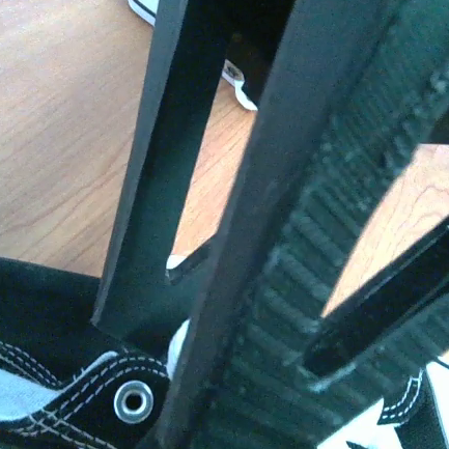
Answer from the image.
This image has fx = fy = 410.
Operator: If a grasp were aimed at the exact centre of this view, on which side of the shoe at pixel (142, 6) would the gripper close, left or right?
Robot: right
Operator: In a left-right flipped copy of this image, is the gripper to the left or right of the black canvas sneaker at pixel (6, 376)?
Robot: left
Operator: If the camera fired its flash, would the shoe at pixel (142, 6) catch less of that light than the black canvas sneaker at pixel (6, 376)?
Robot: yes
